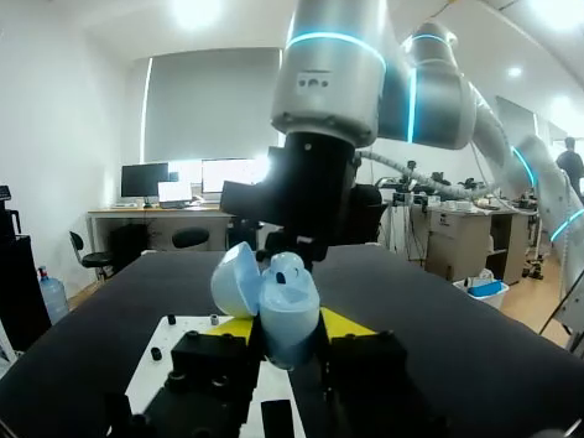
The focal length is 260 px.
- closest to lens, the light blue earbud case at pixel (285, 316) or the surface at (248, 151): light blue earbud case at pixel (285, 316)
- the surface at (188, 170) depth estimate (meters): 2.41
- real distance the surface at (303, 308) to the surface at (303, 251) (meters): 0.10
- distance camera to the surface at (303, 251) (meters): 0.20
